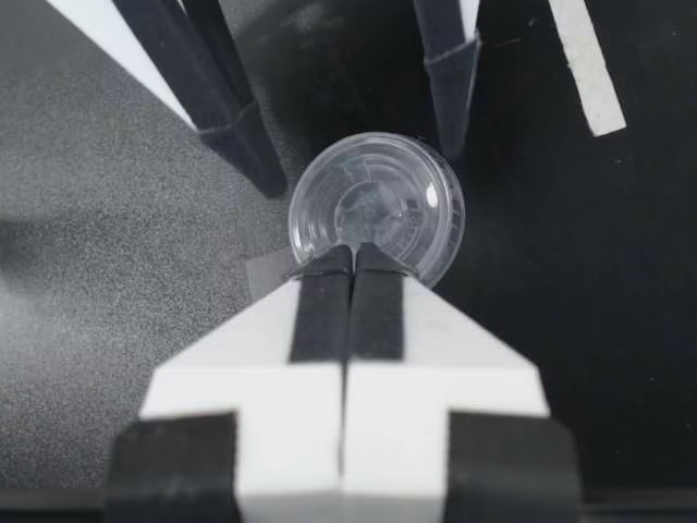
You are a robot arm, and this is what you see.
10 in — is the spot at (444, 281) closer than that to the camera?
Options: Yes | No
Yes

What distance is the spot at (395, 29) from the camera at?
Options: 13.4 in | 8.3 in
8.3 in

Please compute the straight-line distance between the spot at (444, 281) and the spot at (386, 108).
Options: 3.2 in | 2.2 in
2.2 in

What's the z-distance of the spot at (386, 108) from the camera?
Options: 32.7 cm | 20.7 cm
20.7 cm

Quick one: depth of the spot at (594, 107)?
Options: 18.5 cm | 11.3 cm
18.5 cm

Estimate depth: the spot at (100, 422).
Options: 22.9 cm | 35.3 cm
22.9 cm

